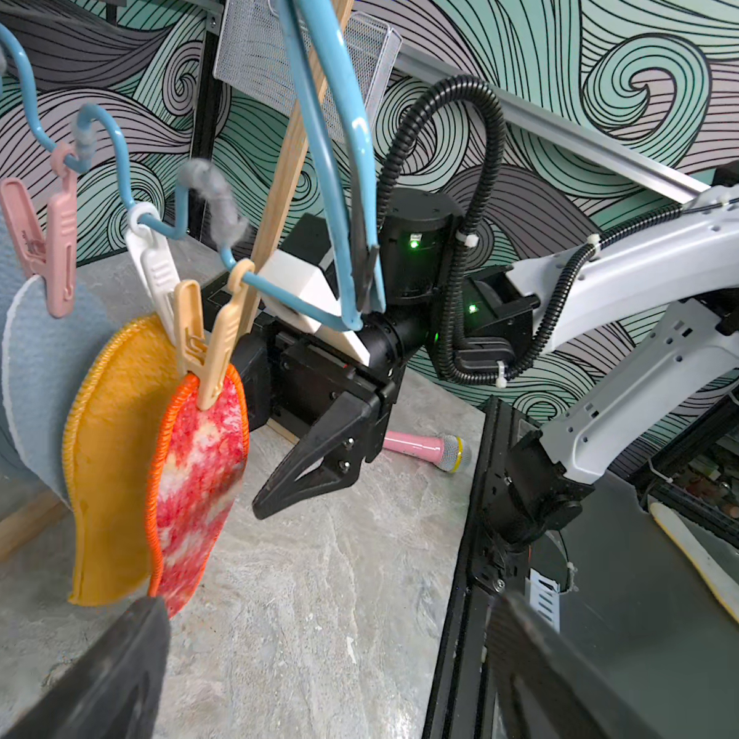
Estimate how far from the lens the orange insole located at (113, 448) is.
22.5 centimetres.
Which direction and how far sideways to align the fingertips with the orange insole located at (113, 448)?
Left 11.5 centimetres.
